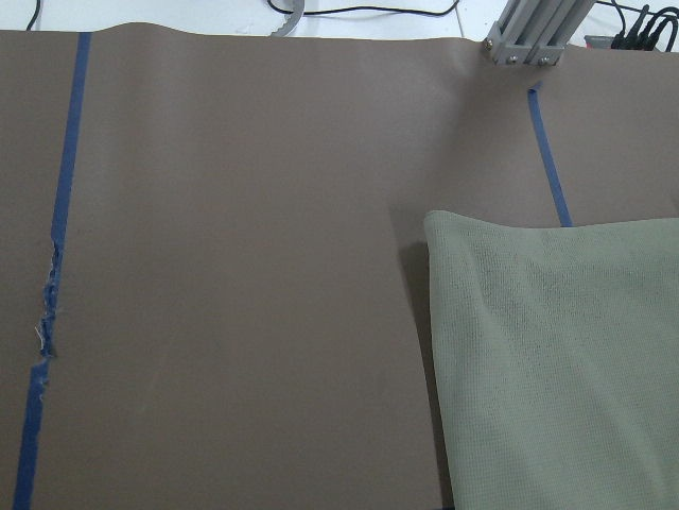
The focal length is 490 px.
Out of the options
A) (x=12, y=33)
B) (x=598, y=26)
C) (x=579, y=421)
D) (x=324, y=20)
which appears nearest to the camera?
(x=579, y=421)

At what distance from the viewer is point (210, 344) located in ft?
1.105

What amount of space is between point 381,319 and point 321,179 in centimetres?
12.4

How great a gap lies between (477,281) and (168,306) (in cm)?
22.8

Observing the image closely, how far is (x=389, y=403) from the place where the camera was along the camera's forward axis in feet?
1.106

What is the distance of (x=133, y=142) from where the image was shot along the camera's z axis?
390mm

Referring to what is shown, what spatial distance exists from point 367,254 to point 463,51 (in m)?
0.238

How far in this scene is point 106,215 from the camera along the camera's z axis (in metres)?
0.364

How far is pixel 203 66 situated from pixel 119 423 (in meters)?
0.296

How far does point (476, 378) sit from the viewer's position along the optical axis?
345 millimetres

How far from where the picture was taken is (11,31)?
418 mm

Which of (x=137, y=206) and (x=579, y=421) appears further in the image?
(x=137, y=206)

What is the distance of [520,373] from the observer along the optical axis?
1.158 ft

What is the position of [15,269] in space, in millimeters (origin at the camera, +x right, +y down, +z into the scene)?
(-224, 8, 340)

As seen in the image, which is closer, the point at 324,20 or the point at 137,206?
the point at 137,206

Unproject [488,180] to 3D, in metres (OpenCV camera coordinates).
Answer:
(0.127, -0.066, 0.421)

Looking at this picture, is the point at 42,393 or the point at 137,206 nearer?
the point at 42,393

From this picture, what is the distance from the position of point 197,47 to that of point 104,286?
0.752 feet

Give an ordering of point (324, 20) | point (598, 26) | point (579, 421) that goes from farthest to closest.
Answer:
1. point (598, 26)
2. point (324, 20)
3. point (579, 421)

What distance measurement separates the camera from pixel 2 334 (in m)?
0.322

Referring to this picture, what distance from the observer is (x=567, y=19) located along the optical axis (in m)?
0.433

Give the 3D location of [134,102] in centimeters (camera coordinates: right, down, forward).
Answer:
(-16.9, -12.8, 40.5)

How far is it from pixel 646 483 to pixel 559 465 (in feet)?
0.208
